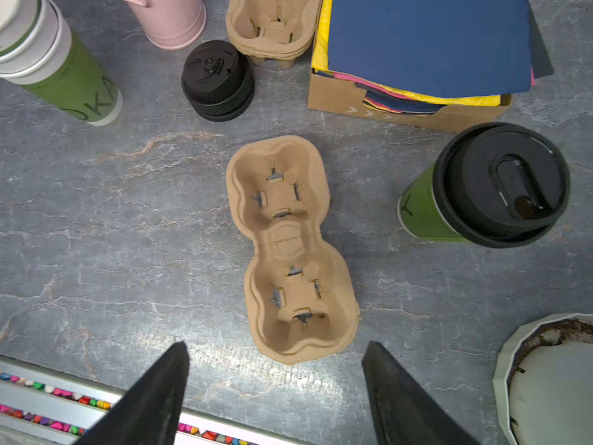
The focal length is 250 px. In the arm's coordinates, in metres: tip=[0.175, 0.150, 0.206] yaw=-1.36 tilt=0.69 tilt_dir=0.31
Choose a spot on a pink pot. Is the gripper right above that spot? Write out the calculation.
Pink pot: at (171, 20)
Going straight down, the gripper lands at: (287, 301)
Offset right in the image ≈ -0.142 m
Offset up in the image ≈ 0.323 m
Image right, in the arm's axes = (cos(yaw), sin(yaw)) = (cos(-1.36), sin(-1.36)) = (0.209, -0.978)
Image up, in the arm's axes = (-sin(yaw), cos(yaw)) = (0.978, 0.209)
Move = offset right · image right + offset up · image up = -0.142 · (0.209, -0.978) + 0.323 · (0.978, 0.209) = (0.286, 0.206) m
Target = tip + move = (0.175, 0.150) + (0.286, 0.206) = (0.461, 0.356) m
Distance to move = √(0.286² + 0.206²) = 0.352 m
Lined up (within 0.02 m)? 0.352 ≥ 0.02, so no
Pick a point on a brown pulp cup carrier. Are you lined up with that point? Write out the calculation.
Brown pulp cup carrier: at (302, 305)
Going straight down, the gripper lands at: (287, 301)
Offset right in the image ≈ 0.017 m
Offset up in the image ≈ -0.004 m
Image right, in the arm's axes = (cos(yaw), sin(yaw)) = (cos(-1.36), sin(-1.36)) = (0.209, -0.978)
Image up, in the arm's axes = (-sin(yaw), cos(yaw)) = (0.978, 0.209)
Move = offset right · image right + offset up · image up = 0.017 · (0.209, -0.978) + (-0.004) · (0.978, 0.209) = (0.000, -0.017) m
Target = tip + move = (0.175, 0.150) + (0.000, -0.017) = (0.175, 0.133) m
Distance to move = √(0.000² + (-0.017)²) = 0.017 m
Lined up (within 0.02 m)? 0.017 < 0.02, so yes
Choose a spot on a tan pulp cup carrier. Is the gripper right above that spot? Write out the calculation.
Tan pulp cup carrier: at (270, 26)
Going straight down, the gripper lands at: (287, 301)
Offset right in the image ≈ -0.019 m
Offset up in the image ≈ 0.329 m
Image right, in the arm's axes = (cos(yaw), sin(yaw)) = (cos(-1.36), sin(-1.36)) = (0.209, -0.978)
Image up, in the arm's axes = (-sin(yaw), cos(yaw)) = (0.978, 0.209)
Move = offset right · image right + offset up · image up = -0.019 · (0.209, -0.978) + 0.329 · (0.978, 0.209) = (0.318, 0.087) m
Target = tip + move = (0.175, 0.150) + (0.318, 0.087) = (0.493, 0.237) m
Distance to move = √(0.318² + 0.087²) = 0.330 m
Lined up (within 0.02 m)? 0.330 ≥ 0.02, so no
